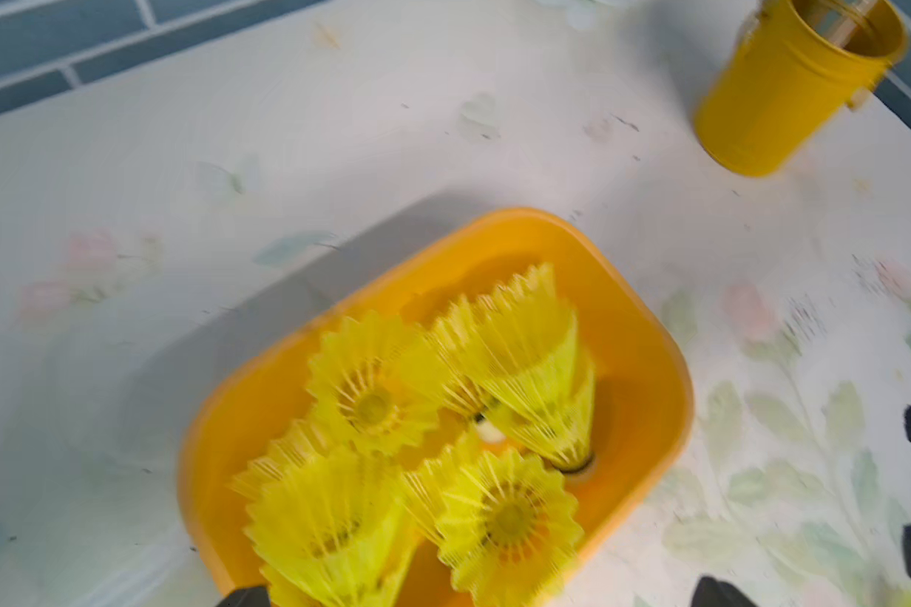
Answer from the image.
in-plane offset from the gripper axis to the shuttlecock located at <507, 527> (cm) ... 1.4 to the right and 11.0 down
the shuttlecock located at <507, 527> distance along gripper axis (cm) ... 10.9
